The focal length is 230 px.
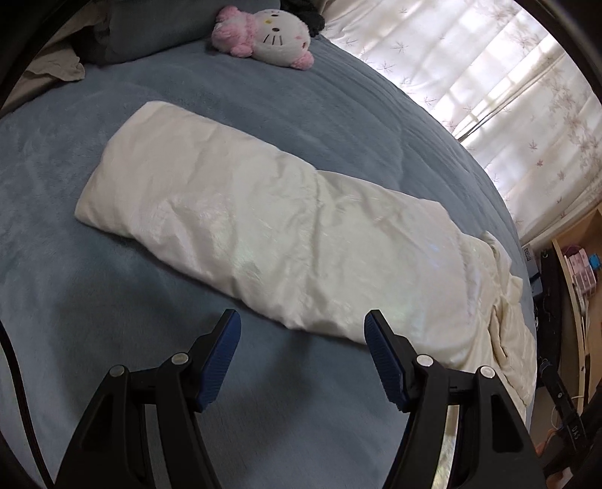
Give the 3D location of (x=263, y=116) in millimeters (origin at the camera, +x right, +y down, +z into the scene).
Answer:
(-47, -178, 257)

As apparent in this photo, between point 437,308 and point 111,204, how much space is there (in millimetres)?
259

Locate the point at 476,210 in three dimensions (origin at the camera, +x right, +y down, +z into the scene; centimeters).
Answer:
(50.8, -13.0, 51.8)

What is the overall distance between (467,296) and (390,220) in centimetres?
12.2

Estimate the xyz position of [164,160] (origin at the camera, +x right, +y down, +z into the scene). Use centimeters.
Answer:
(-8.8, -6.2, 12.3)

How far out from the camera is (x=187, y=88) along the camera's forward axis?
22.3 cm

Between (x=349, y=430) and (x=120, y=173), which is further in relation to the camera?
(x=349, y=430)

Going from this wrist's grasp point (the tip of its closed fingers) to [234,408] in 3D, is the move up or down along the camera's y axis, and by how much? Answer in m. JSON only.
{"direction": "down", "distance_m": 0.058}

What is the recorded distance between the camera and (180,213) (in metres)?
0.120

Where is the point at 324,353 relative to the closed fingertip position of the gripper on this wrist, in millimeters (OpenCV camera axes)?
(18, 37, 28)

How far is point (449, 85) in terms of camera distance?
74.6cm

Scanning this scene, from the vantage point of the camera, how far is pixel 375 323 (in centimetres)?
10.2

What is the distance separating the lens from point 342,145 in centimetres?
31.0

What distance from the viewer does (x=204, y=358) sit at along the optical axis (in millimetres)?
73

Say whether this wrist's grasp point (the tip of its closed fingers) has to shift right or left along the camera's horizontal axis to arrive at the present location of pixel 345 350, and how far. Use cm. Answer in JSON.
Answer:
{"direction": "right", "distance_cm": 3.6}

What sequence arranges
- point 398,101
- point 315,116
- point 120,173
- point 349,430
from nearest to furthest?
point 120,173 < point 349,430 < point 315,116 < point 398,101

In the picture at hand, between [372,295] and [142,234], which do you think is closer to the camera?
[142,234]

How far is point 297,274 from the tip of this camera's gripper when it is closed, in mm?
32

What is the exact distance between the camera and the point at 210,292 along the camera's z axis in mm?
139

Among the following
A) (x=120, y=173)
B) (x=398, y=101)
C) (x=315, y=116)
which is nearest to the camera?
(x=120, y=173)

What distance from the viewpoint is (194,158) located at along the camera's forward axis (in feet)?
0.441

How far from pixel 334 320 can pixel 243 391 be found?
0.251 ft

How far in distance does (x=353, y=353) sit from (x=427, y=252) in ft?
0.389

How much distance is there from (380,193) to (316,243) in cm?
10.9

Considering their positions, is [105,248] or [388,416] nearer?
[105,248]

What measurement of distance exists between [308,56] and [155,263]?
50.9 cm

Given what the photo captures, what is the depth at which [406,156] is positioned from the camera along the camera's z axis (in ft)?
1.360
